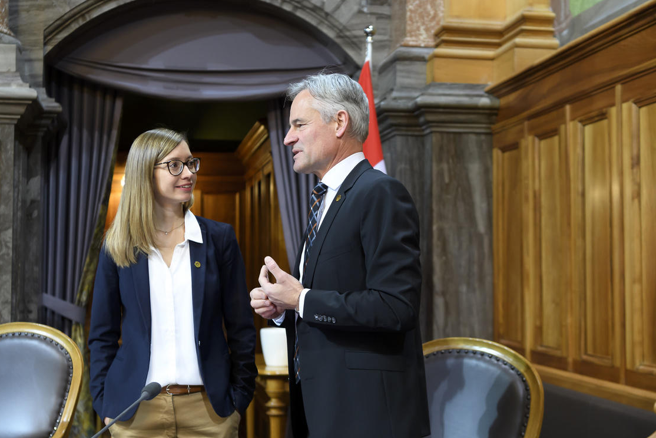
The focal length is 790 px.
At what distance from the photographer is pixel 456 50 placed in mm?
4563

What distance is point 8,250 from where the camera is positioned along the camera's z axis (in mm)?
4066

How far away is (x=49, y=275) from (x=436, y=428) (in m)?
2.89

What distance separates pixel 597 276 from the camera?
3.38 metres

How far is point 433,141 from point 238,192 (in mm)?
5870

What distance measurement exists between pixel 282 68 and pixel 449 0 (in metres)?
1.13

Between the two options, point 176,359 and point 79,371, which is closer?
point 176,359

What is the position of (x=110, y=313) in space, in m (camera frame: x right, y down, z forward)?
(-0.66, 0.29, 2.37)

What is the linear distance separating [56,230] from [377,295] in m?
3.57

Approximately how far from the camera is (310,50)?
16.7ft

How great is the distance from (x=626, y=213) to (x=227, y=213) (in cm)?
740

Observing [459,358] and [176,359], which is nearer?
[176,359]

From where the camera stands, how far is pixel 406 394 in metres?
1.73

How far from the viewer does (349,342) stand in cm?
175

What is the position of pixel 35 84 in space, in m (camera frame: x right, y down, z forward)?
(-1.69, -0.78, 4.50)

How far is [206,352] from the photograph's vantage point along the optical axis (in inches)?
90.5

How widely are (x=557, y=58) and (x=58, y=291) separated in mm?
3111

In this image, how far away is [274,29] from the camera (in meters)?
5.05

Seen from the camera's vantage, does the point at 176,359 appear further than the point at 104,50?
No

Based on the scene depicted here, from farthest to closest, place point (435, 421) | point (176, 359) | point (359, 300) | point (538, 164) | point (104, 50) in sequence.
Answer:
point (104, 50) > point (538, 164) > point (435, 421) > point (176, 359) > point (359, 300)

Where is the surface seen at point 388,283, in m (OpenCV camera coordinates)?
(0.13, 0.14, 1.67)

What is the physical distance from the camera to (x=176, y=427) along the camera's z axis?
224 cm

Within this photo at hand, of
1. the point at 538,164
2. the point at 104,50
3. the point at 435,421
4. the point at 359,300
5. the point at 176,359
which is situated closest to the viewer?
the point at 359,300
